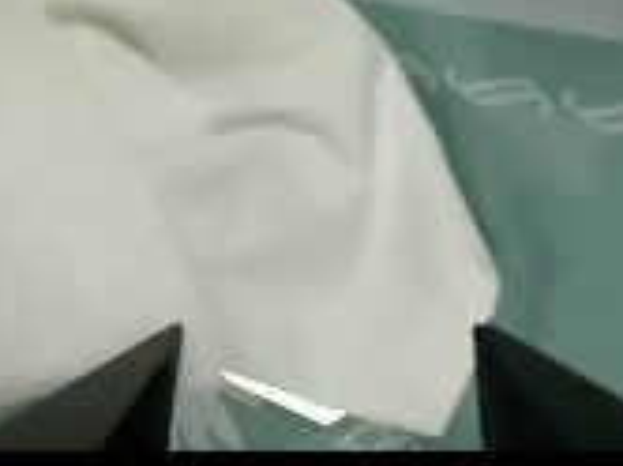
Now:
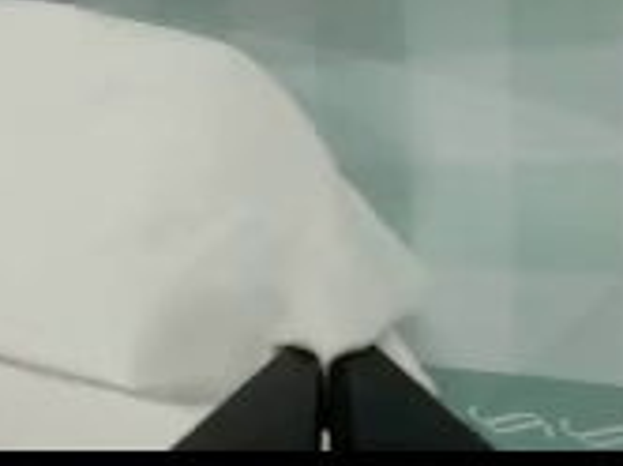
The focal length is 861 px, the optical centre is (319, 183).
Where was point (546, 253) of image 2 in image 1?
out of view
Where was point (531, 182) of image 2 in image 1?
out of view
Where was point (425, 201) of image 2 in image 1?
out of view
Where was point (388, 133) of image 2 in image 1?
out of view
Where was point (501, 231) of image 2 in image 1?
out of view
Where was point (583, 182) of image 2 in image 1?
out of view
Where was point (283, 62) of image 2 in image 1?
out of view
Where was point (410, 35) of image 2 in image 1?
out of view
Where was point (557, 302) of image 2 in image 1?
out of view
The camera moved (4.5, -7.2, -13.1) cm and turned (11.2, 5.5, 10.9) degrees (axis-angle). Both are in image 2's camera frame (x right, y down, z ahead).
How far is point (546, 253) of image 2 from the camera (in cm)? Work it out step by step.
In image 1: out of view, so can't triangulate
Depth by eye ~ 30.8 cm
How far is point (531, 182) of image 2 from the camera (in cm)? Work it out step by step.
In image 1: out of view, so can't triangulate
Depth by eye ~ 30.7 cm
